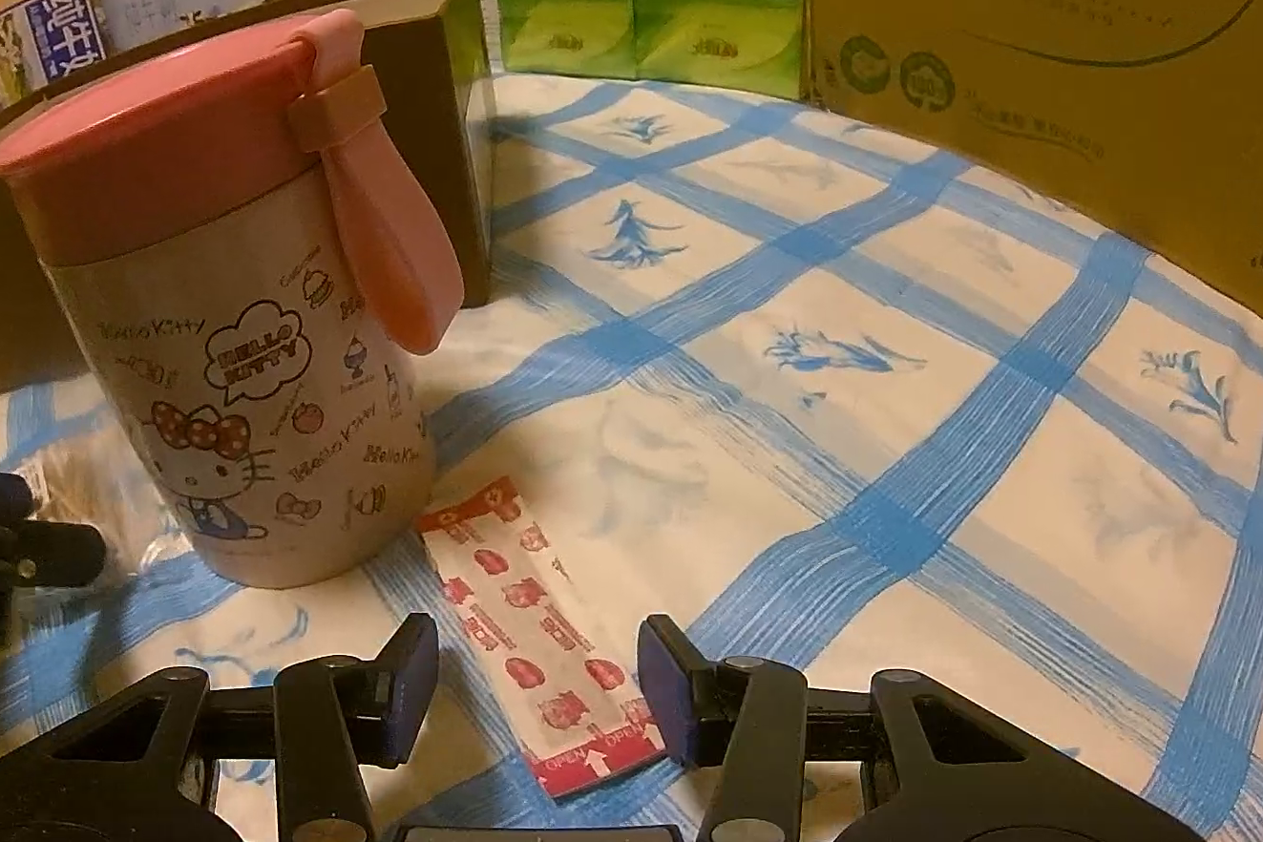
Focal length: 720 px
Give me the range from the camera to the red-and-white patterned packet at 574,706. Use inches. 6.1
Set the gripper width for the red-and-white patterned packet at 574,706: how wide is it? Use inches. 1.1
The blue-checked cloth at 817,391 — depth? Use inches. 8.7
